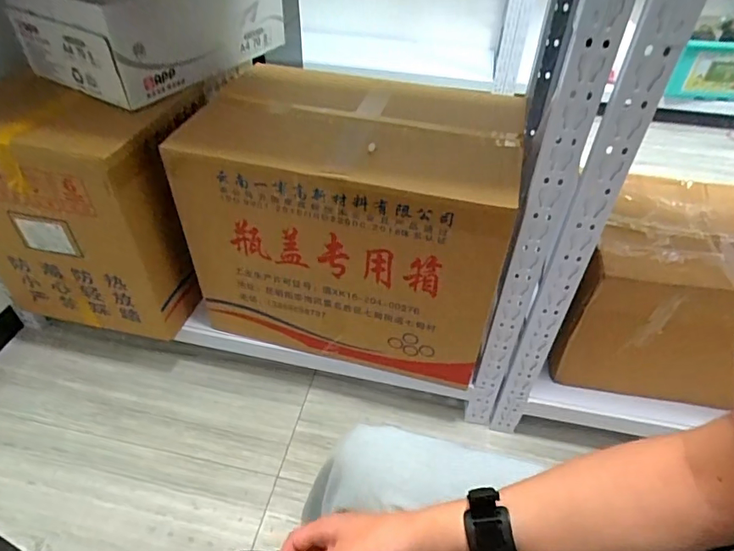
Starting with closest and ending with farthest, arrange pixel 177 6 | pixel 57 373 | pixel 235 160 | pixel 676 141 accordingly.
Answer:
pixel 235 160, pixel 177 6, pixel 57 373, pixel 676 141

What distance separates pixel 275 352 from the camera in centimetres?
112.8

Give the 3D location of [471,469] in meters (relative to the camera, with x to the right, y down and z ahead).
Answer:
(0.099, 0.184, 0.468)

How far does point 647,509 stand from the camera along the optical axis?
35.5 cm

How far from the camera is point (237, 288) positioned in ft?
3.41

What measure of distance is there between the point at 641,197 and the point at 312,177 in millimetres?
702

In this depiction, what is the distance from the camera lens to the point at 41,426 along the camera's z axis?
1.14m

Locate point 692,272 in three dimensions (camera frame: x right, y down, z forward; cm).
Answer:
(54.8, -0.5, 82.8)

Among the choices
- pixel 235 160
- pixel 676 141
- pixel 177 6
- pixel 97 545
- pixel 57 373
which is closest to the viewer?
pixel 235 160

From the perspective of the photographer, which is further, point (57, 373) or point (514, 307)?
point (57, 373)

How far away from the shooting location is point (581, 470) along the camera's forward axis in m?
0.39

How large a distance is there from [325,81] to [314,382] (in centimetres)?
69.3

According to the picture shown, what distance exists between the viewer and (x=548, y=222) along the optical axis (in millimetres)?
720

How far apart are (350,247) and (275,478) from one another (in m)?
0.53

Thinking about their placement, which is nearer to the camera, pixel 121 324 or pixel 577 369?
pixel 577 369

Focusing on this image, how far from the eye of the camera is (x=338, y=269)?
0.91 m

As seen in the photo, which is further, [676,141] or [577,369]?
[676,141]

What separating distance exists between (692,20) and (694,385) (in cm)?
72.8

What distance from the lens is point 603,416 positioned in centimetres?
99.5

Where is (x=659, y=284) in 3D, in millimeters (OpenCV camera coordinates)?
(488, 15, 820)

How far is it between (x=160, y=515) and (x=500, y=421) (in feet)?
2.38

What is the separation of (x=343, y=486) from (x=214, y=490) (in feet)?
2.13

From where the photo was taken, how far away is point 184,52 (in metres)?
1.25
